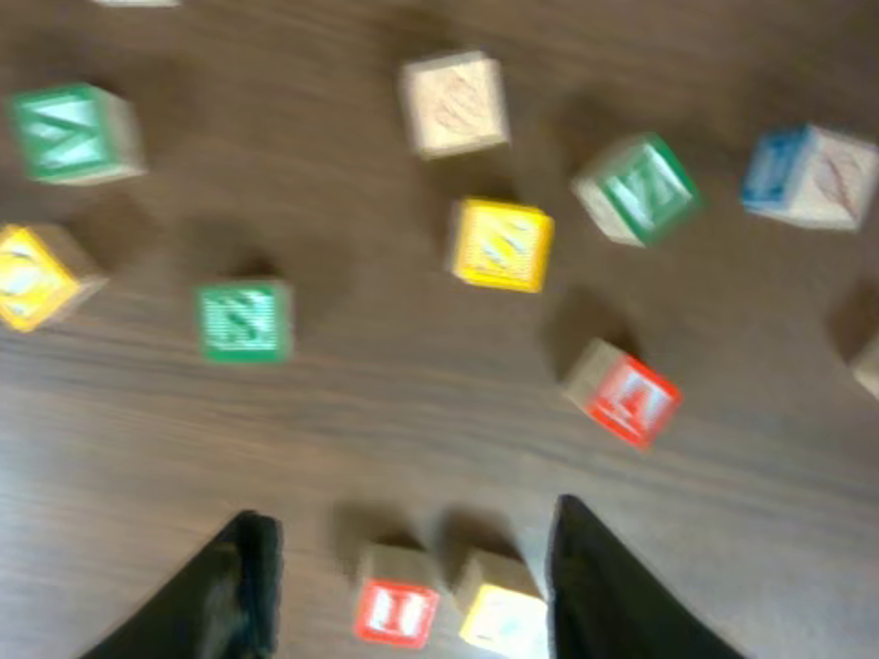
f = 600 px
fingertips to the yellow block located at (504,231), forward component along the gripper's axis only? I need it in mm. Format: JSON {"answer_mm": 154}
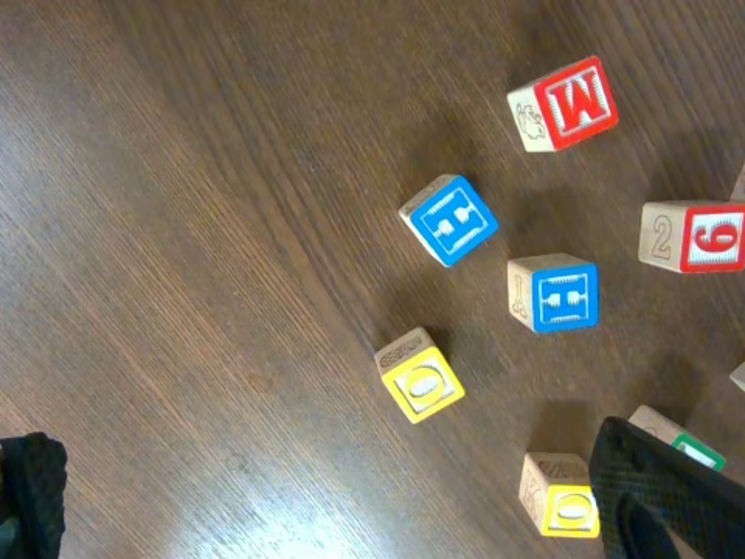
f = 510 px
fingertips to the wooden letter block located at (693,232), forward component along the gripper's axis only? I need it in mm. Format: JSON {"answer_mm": 140}
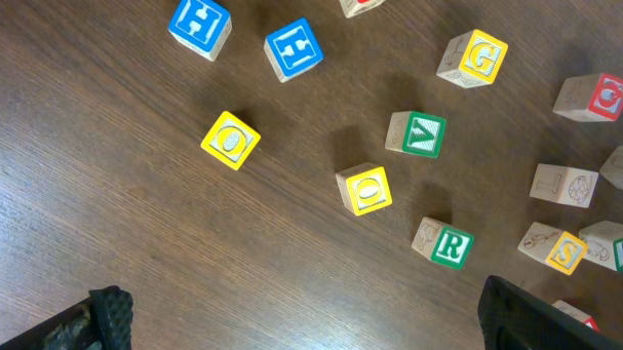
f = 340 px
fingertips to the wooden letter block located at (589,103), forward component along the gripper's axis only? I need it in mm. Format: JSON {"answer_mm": 192}
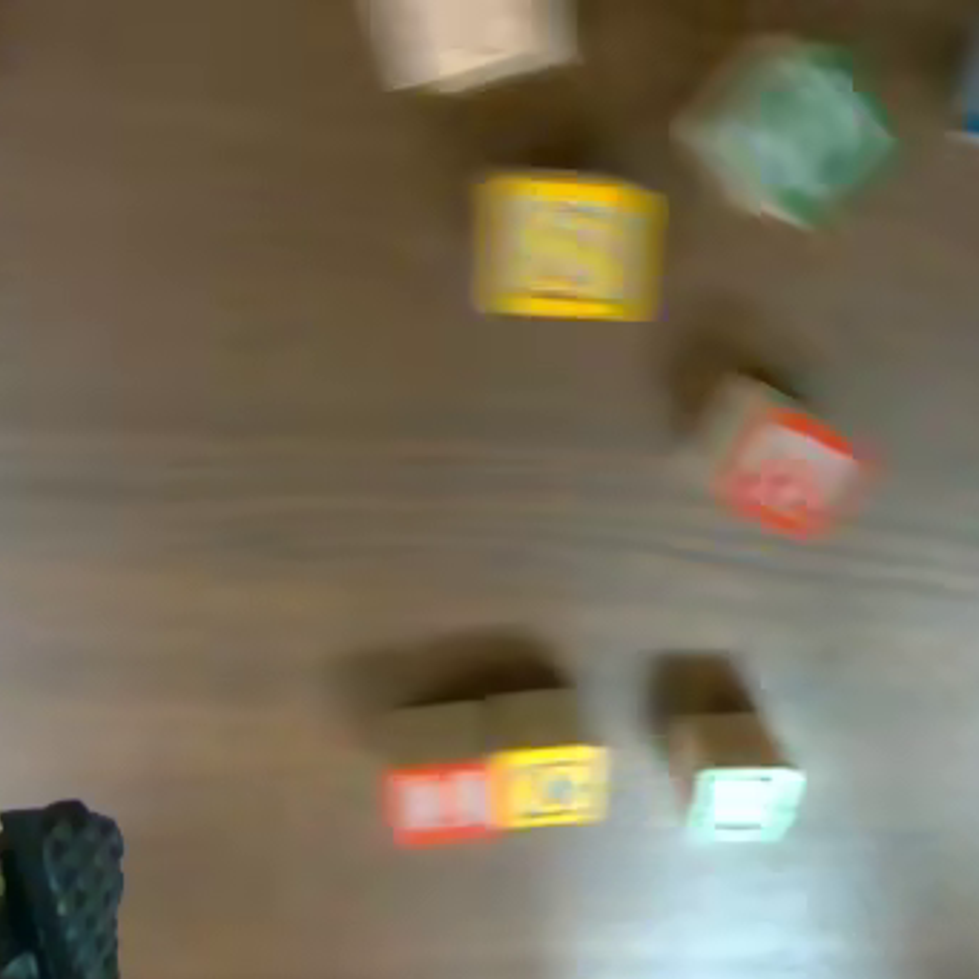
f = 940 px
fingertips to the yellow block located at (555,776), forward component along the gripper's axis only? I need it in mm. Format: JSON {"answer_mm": 150}
